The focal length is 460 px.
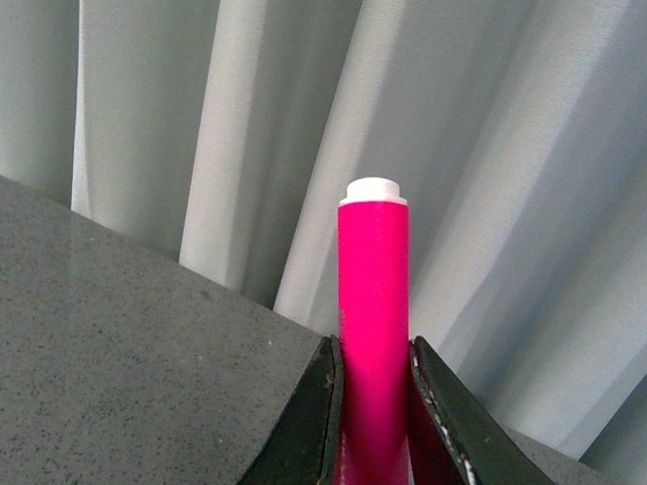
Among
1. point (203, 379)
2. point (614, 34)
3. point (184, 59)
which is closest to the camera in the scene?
point (614, 34)

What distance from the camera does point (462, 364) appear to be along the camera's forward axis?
429mm

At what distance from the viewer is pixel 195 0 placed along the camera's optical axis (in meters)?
0.430

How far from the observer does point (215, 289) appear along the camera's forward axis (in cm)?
48.4

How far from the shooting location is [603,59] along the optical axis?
289mm

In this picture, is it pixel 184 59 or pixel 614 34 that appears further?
pixel 184 59

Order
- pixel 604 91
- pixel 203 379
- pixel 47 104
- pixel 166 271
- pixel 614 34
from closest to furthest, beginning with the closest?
pixel 614 34 < pixel 604 91 < pixel 203 379 < pixel 166 271 < pixel 47 104

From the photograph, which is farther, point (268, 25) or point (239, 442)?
point (268, 25)

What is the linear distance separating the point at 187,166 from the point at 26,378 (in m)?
0.269

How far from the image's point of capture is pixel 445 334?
1.337 feet

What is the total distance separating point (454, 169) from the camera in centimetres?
40.6

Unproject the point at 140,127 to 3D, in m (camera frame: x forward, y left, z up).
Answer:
(0.477, 0.192, 0.121)

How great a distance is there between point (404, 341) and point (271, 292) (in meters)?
0.434

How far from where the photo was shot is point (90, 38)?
1.367 feet

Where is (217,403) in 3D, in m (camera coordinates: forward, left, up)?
(0.351, 0.083, -0.125)

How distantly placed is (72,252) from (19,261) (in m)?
0.048

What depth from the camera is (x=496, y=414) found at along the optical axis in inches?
17.88

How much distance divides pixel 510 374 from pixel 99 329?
1.253 ft

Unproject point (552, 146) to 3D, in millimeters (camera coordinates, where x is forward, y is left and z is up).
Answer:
(317, -160, 67)

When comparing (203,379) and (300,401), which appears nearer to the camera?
(300,401)

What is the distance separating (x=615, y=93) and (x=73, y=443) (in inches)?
17.00

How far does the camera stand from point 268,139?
0.447 m

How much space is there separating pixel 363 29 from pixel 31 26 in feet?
1.219
